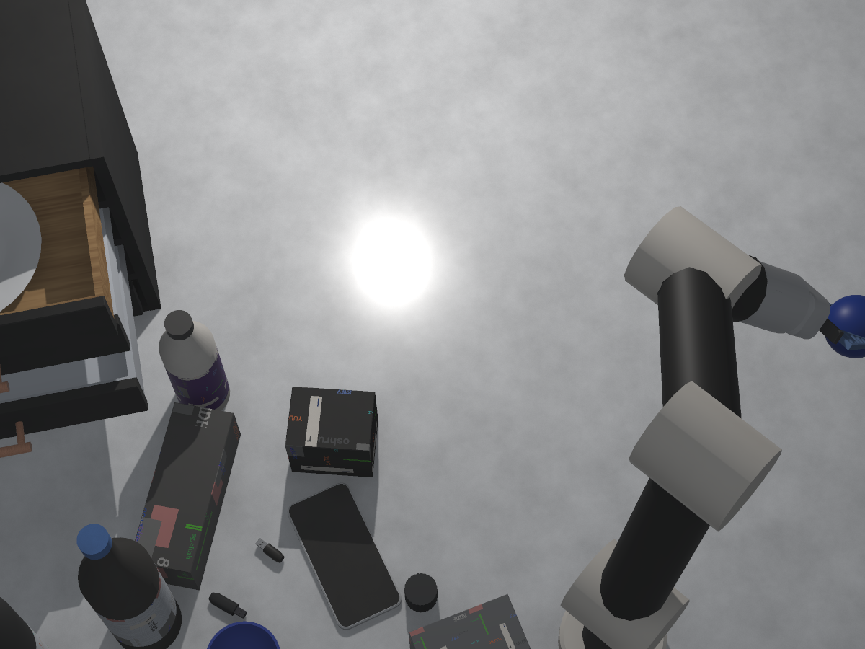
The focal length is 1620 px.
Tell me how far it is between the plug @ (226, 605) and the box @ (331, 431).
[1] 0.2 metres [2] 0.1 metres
1
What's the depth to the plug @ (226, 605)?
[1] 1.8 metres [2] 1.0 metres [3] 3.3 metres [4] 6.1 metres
1
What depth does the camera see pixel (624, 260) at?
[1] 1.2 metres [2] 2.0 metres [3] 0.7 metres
2
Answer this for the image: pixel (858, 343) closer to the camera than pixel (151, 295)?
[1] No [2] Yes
2
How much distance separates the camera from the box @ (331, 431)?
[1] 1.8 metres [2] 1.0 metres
1
